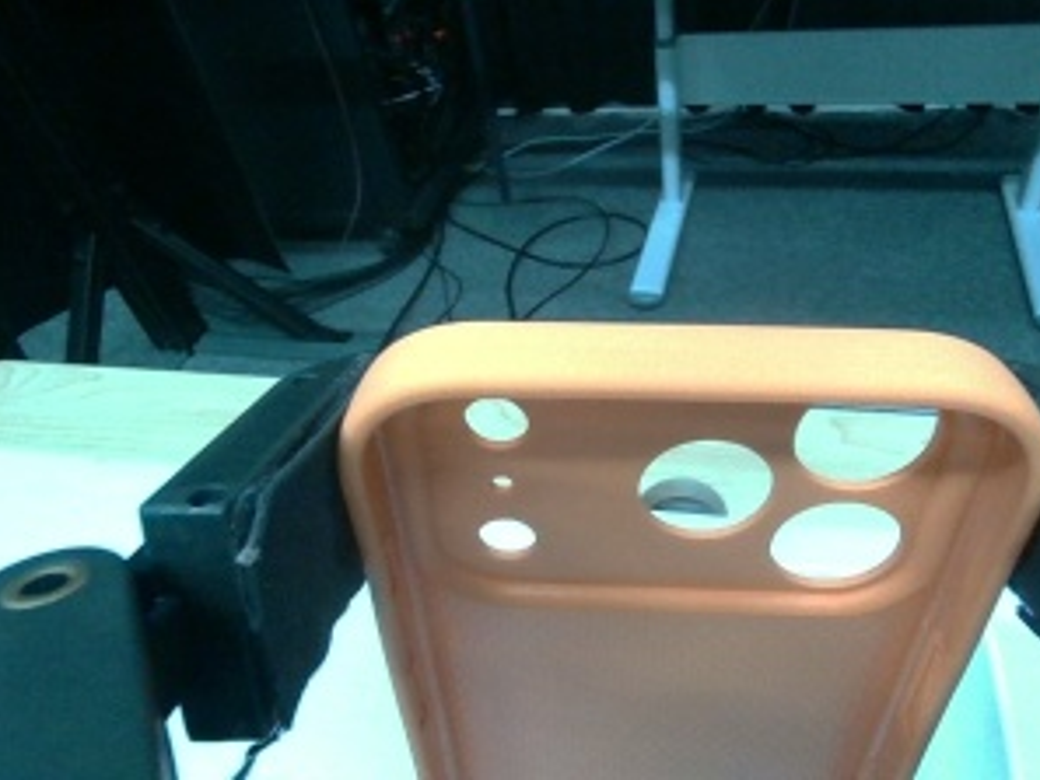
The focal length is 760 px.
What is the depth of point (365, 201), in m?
1.643
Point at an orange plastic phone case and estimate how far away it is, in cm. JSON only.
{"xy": [621, 641], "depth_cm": 9.8}
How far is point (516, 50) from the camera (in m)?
2.078
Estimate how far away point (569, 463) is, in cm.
8.6
